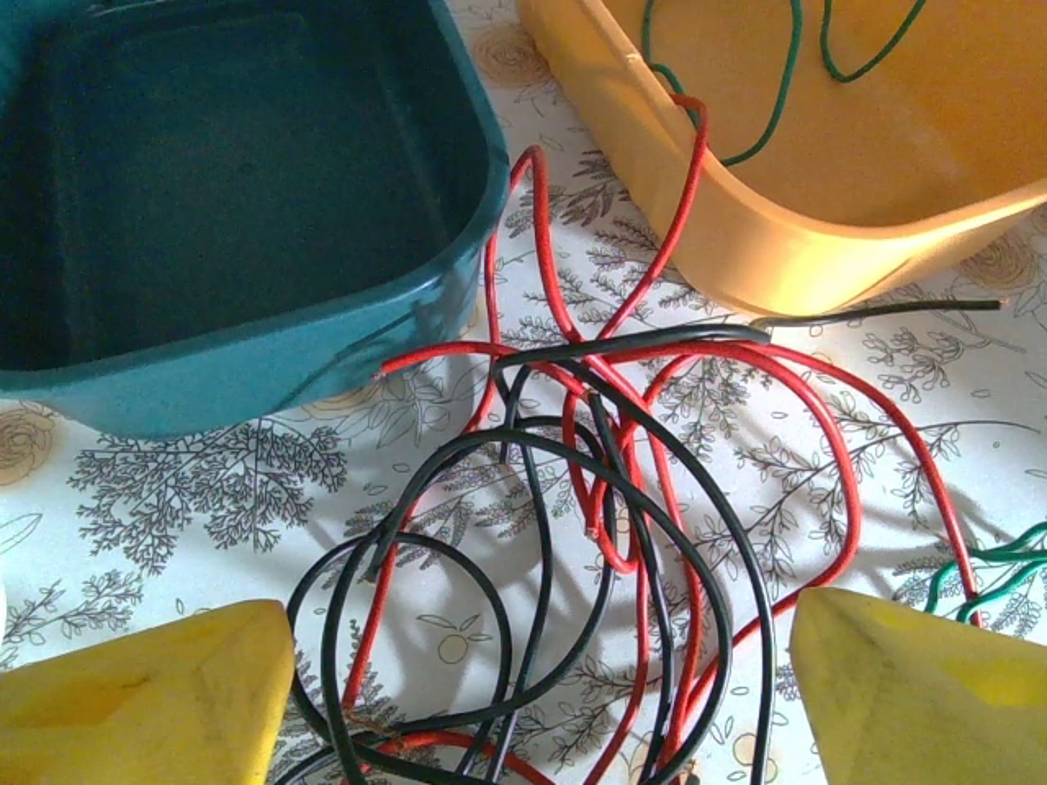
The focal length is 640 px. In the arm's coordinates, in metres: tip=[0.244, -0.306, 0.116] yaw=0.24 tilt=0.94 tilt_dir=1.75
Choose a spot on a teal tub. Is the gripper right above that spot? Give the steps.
Teal tub: pixel (246, 162)
Spot straight below the gripper: (514, 673)
Gap right in the image ≈ -0.107 m
Gap up in the image ≈ 0.188 m
Image right, in the arm's axes = (cos(yaw), sin(yaw)) = (cos(0.24), sin(0.24)) = (0.971, 0.238)
Image up, in the arm's axes = (-sin(yaw), cos(yaw)) = (-0.238, 0.971)
Move = gap right * image right + gap up * image up = -0.107 * (0.971, 0.238) + 0.188 * (-0.238, 0.971) = (-0.149, 0.157) m
Target = tip + move = (0.244, -0.306) + (-0.149, 0.157) = (0.095, -0.149) m
Length of the move = sqrt((-0.149)^2 + 0.157^2) = 0.216 m
Lined up (within 0.02 m)? 0.216 >= 0.02, so no
